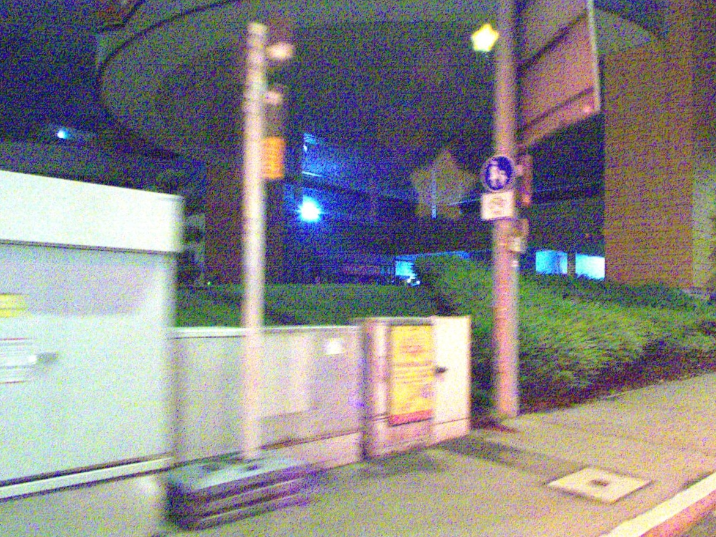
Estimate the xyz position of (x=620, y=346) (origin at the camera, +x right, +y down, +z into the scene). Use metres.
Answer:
(4.00, 1.15, 9.46)

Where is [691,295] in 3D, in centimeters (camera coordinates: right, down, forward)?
(1098, 89, 2066)

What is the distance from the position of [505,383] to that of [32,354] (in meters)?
5.52

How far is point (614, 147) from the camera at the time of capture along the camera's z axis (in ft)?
83.7

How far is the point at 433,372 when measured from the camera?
577 centimetres

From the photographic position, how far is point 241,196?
4452 cm

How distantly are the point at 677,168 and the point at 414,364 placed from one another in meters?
22.0

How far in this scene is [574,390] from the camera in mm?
8801

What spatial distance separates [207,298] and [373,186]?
43.6 metres

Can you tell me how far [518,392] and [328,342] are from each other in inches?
157

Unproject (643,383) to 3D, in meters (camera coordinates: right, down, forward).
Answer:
(4.67, 1.83, 10.16)

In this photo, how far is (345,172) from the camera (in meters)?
48.5

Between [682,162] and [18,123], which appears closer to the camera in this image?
[18,123]

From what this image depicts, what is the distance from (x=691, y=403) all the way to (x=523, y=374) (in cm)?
252

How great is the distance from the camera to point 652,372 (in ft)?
36.1

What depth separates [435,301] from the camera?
13.1 metres

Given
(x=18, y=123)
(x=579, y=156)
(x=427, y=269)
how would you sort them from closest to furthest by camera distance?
(x=18, y=123), (x=427, y=269), (x=579, y=156)

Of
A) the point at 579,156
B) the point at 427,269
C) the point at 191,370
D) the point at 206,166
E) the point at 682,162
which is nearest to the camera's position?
the point at 191,370

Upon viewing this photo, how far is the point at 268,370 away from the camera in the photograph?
442 cm

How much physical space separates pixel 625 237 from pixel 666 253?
5.37 feet

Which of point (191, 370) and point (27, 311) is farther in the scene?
point (191, 370)

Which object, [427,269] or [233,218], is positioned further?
[233,218]

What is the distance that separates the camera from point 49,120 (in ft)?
9.19
